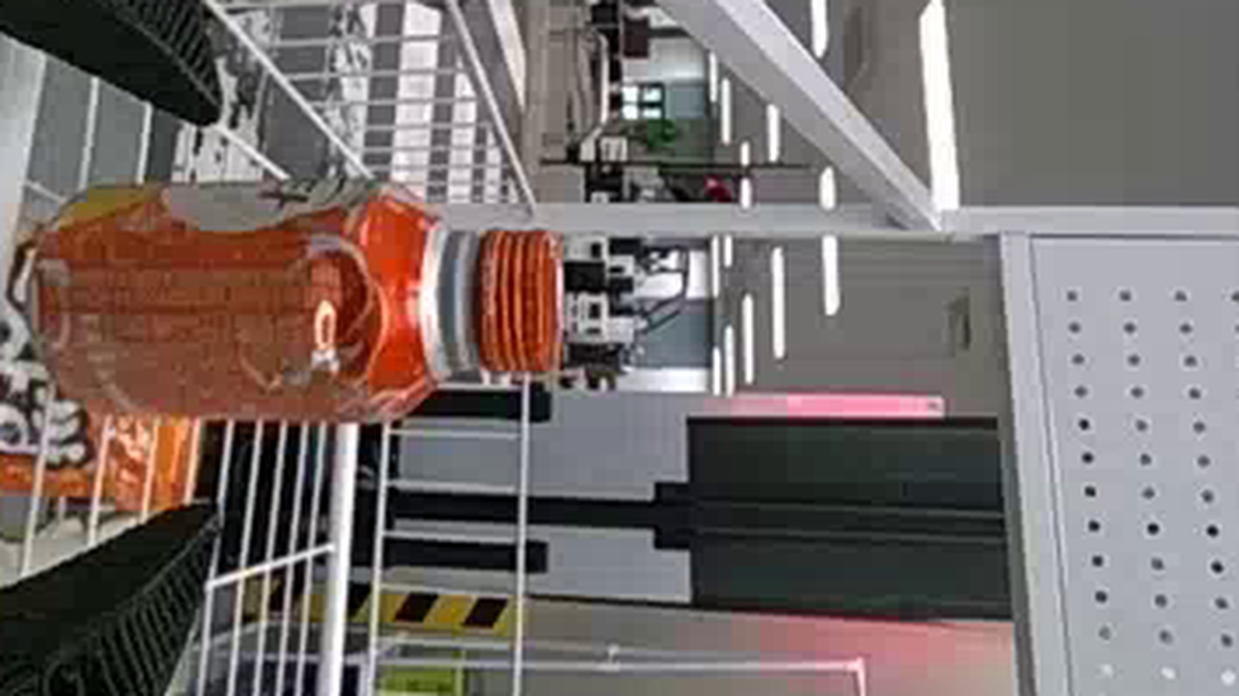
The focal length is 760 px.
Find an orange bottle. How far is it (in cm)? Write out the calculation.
Pixel: (239, 302)
Opposite edges: (33, 302), (558, 302)
Size in pixels = 558 - 33 = 525 px
Physical size ~ 12.9 cm
Depth = focal length * physical size / size in pixels = 760 * 12.9 / 525 = 18.7 cm
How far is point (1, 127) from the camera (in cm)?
18.6
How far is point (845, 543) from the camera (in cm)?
124.1
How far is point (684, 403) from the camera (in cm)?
180.8
